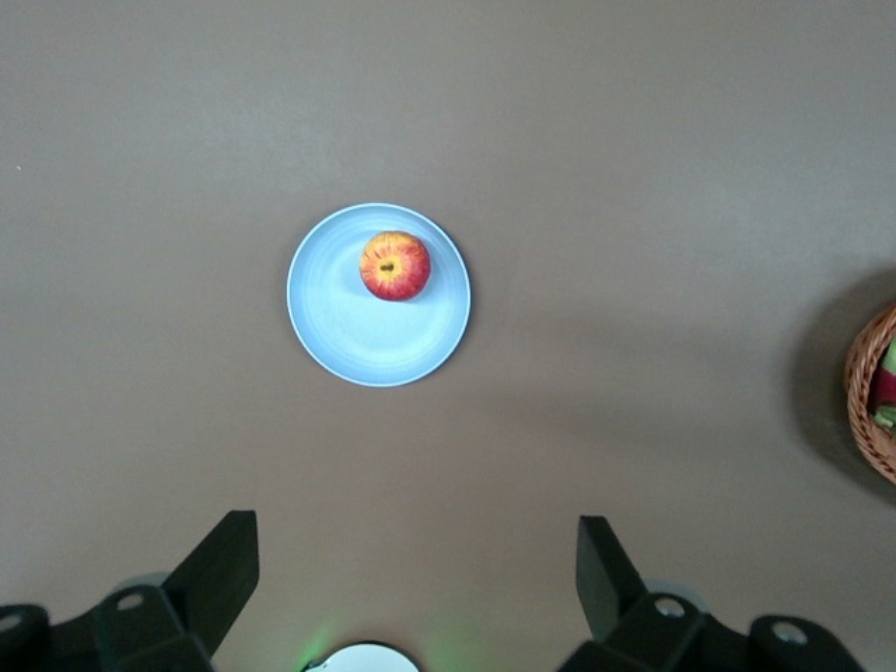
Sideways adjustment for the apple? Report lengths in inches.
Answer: left: 1.9
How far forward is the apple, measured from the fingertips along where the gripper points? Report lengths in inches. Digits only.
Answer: 15.3
